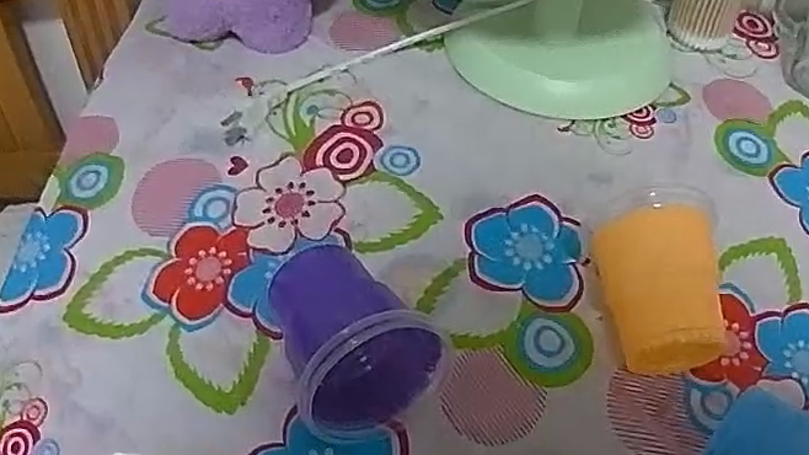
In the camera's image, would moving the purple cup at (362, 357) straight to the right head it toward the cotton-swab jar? yes
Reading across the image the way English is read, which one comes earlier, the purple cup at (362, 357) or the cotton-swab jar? the purple cup
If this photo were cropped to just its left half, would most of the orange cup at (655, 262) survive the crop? no
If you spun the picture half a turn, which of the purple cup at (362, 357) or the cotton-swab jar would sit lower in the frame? the cotton-swab jar
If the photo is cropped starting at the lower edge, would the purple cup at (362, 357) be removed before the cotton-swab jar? yes
